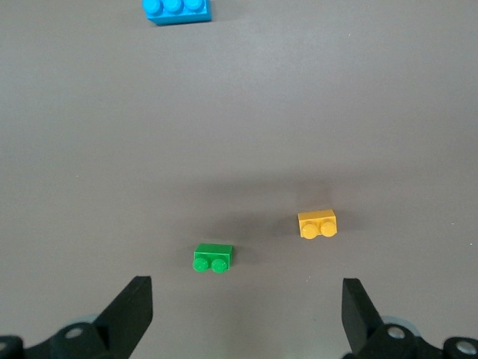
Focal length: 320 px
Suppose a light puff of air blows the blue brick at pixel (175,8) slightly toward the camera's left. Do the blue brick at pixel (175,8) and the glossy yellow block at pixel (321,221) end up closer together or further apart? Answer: further apart
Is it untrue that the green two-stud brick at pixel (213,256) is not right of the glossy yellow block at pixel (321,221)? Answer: no
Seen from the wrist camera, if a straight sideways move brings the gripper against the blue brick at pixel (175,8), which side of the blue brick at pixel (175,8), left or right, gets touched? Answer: right
